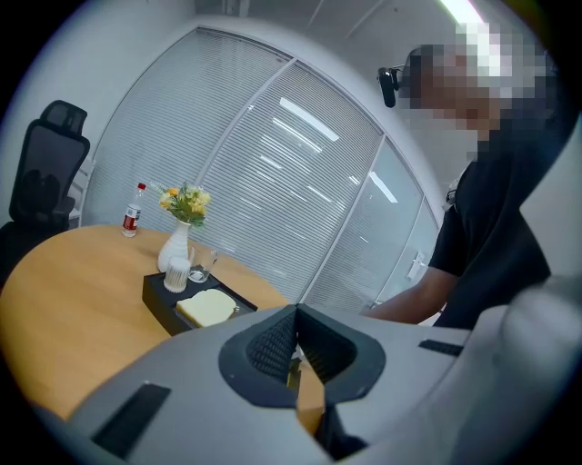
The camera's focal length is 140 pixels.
Query: how far past the spot at pixel 230,179 is the spot at pixel 371,283, depth-wise
No need to be exact. Say it as you would aloud.
Result: Twenty-three inches.
Query: Of the spot at pixel 383,125 and the spot at pixel 268,174, which lies nearer to the camera?
Result: The spot at pixel 268,174.
Query: Need the closer of the spot at pixel 220,150 and the spot at pixel 350,262 to the camera.
Result: The spot at pixel 220,150.
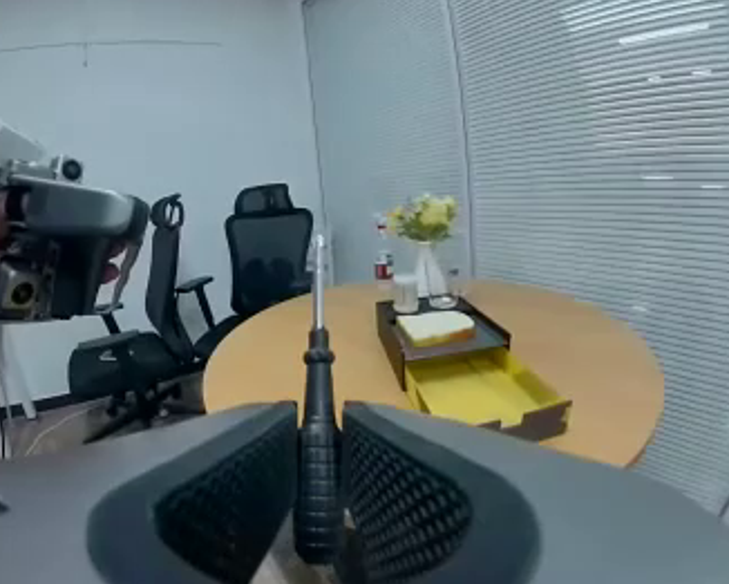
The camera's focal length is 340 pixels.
Query: how far past the spot at pixel 542,16 is the spot at pixel 307,168, depth-wise
No need to be exact. Say it as you would aloud.
Result: Fifty inches.
Query: Of the spot at pixel 564,296 and the spot at pixel 365,189, which lies nearer to the camera?
Result: The spot at pixel 564,296.
Query: Need the closer of the spot at pixel 396,157 and the spot at pixel 470,206 to the camera.
Result: The spot at pixel 470,206.
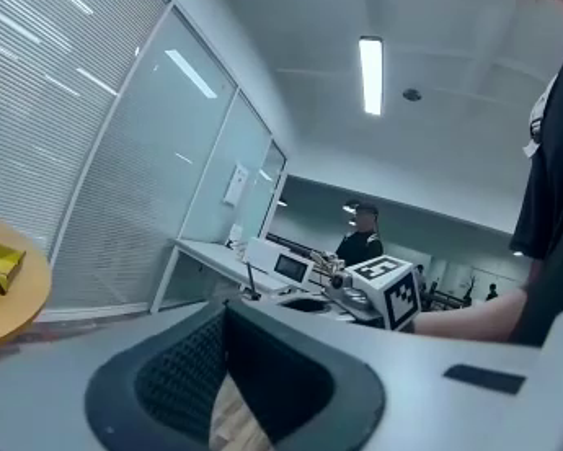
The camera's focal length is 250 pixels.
Query: how far past the spot at pixel 441,116 is the spot at pixel 379,141, depth-wise
No need to be exact. Say it as you would aloud.
Result: Twenty-nine inches.
Query: Of the spot at pixel 168,187 and the spot at pixel 252,201, which lies nearer to the camera?
Result: The spot at pixel 168,187.
Query: Need the closer of the spot at pixel 239,18 and the spot at pixel 95,125 to the camera.
Result: The spot at pixel 95,125.
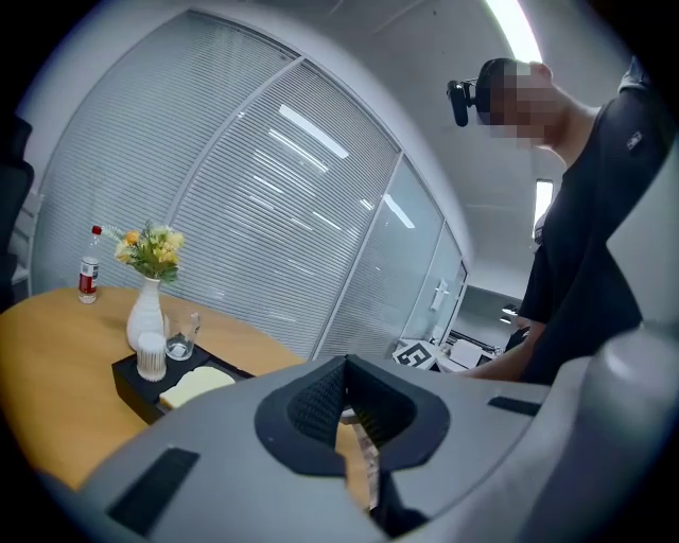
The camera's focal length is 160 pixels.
Query: how far past the spot at pixel 283,130 is the spot at pixel 338,136, depth-wise
No need to be exact. Say it as you would aloud.
Result: Seven inches.
Query: Of the spot at pixel 205,261 and the spot at pixel 331,212, which lies nearer to the camera?
Result: The spot at pixel 205,261.
Query: Need the closer of the spot at pixel 277,139 and the spot at pixel 435,144 to the camera.
Result: The spot at pixel 277,139.
